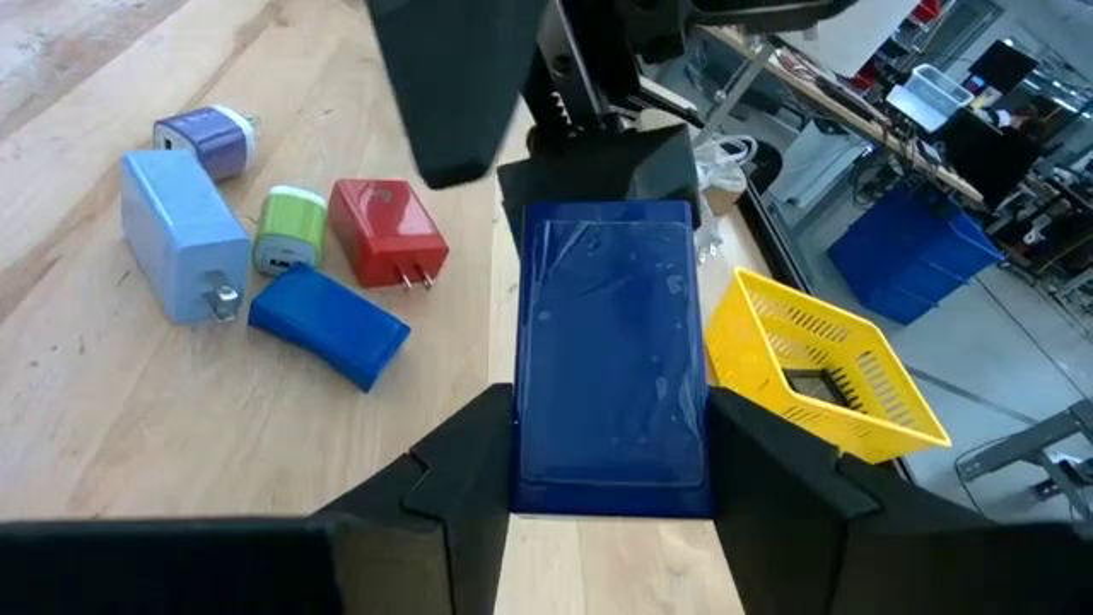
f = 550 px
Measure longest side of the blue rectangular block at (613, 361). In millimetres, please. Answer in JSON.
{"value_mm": 61}
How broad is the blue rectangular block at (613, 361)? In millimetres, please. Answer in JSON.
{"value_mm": 35}
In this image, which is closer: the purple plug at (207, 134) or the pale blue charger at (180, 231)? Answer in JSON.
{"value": "pale blue charger"}
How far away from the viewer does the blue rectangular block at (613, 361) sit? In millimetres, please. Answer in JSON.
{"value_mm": 103}
